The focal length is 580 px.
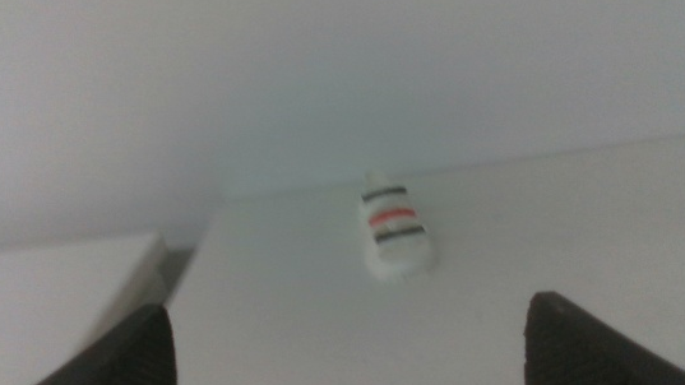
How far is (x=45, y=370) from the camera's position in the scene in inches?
17.26

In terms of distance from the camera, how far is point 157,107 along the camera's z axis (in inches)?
24.73

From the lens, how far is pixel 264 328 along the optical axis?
1.467 ft

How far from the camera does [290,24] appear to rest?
583 millimetres

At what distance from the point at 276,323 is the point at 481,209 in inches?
9.02

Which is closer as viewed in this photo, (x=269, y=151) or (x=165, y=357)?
(x=165, y=357)

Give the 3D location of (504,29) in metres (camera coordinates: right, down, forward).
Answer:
(0.162, -0.162, 0.580)

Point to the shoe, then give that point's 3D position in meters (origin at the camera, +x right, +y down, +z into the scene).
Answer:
(396, 228), at (0.044, 0.030, 0.472)

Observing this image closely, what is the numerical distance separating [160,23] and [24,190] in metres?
0.271

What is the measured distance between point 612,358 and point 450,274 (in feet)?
1.265

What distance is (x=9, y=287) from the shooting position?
576 millimetres

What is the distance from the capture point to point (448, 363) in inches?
14.88

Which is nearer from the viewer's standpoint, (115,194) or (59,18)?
(59,18)

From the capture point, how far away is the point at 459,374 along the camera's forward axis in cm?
36.9

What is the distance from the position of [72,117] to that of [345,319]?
400mm

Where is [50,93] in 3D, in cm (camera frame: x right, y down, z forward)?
(-31.5, -10.7, 62.3)

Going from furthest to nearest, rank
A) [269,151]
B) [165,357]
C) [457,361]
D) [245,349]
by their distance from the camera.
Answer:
[269,151]
[245,349]
[457,361]
[165,357]

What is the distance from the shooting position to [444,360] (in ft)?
1.254
